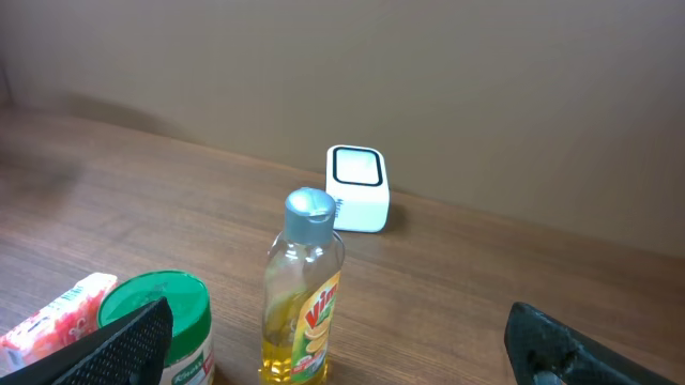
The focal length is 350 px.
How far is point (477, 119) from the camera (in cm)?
54.5
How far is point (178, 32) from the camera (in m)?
0.638
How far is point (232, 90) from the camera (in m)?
0.654
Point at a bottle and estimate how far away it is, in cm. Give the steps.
Pixel: (307, 249)
Endpoints: (264, 282), (336, 293)
Apparent span = √((336 − 264)² + (293 − 282)²) = 73 px
Physical span ≈ 4.7 cm
Depth = focal length × physical span ÷ apparent span = 350 × 4.7 ÷ 73 = 22.5 cm
